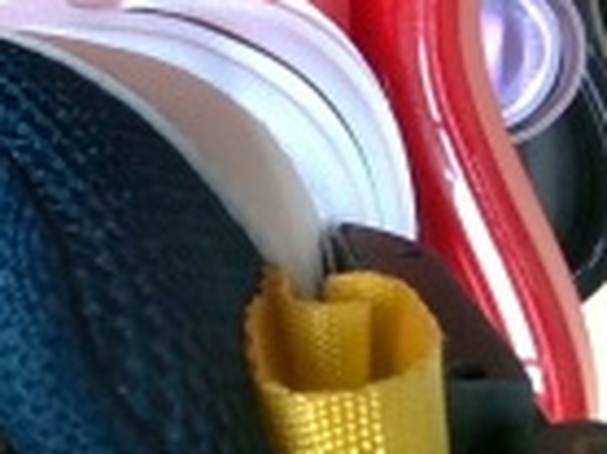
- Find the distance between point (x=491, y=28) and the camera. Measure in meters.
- 0.341 m.
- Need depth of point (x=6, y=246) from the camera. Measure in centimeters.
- 7.4 cm.
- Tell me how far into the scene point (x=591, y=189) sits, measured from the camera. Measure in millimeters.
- 362 mm.
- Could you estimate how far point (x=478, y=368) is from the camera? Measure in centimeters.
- 8.7 cm.
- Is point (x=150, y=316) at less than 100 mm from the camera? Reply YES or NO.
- YES.
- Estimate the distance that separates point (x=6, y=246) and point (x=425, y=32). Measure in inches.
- 3.9 in.
